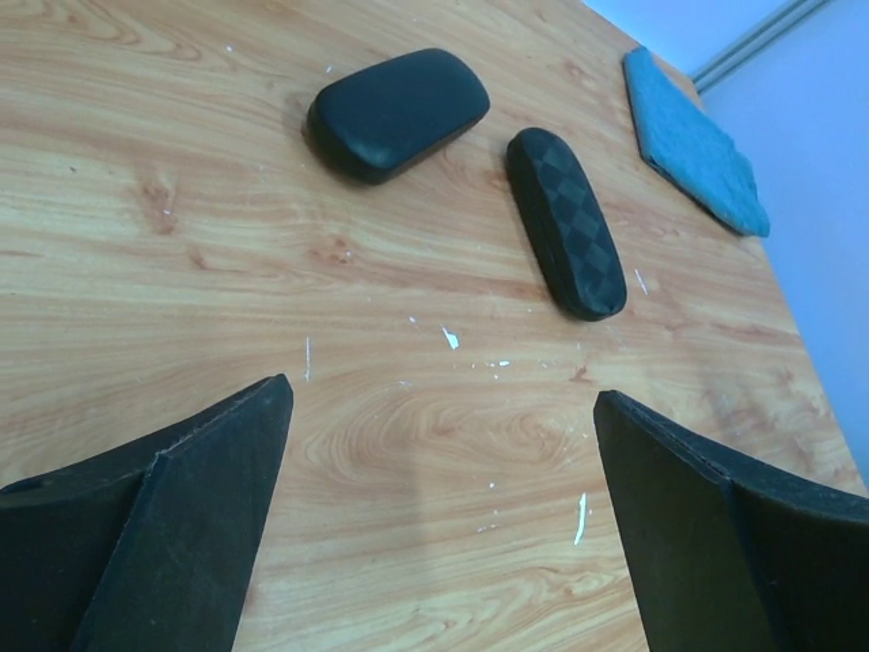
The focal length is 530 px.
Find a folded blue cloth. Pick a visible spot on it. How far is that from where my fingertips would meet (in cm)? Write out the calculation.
Where the fingertips would meet: at (440, 397), depth ~ 14.9 cm
Folded blue cloth: at (693, 140), depth ~ 67.7 cm
Forward = object depth - fingertip depth = 67.7 - 14.9 = 52.8 cm
Right of the fingertips ~ 32.3 cm
Down from the fingertips ~ -26.3 cm
Straight-line distance = sqrt(forward**2 + right**2 + down**2) = sqrt(52.8**2 + 32.3**2 + (-26.3)**2) = 67.3 cm
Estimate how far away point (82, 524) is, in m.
0.07
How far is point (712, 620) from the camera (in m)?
0.08
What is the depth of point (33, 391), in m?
0.18
